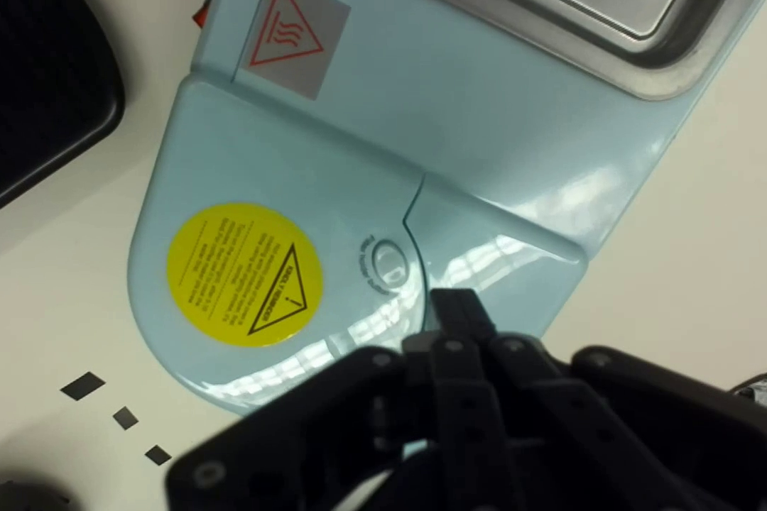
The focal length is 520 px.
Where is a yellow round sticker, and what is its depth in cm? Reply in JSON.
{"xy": [246, 275], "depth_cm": 21.2}
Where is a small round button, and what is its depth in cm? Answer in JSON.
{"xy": [390, 265], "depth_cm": 20.7}
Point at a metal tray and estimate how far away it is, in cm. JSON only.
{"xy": [646, 43], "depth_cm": 19.2}
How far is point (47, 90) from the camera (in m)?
0.381
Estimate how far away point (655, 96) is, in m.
0.189
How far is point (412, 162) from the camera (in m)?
0.200
